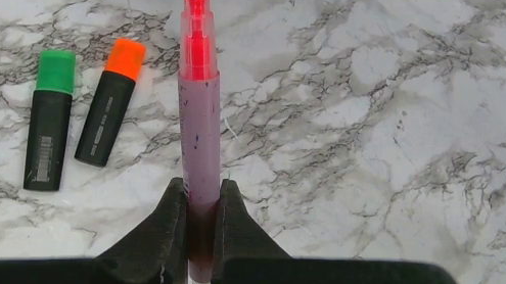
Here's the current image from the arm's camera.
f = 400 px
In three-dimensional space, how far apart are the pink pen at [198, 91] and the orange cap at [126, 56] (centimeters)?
24.0

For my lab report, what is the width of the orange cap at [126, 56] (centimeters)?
2.6

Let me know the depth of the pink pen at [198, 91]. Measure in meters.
0.102

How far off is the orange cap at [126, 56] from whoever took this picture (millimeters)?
323

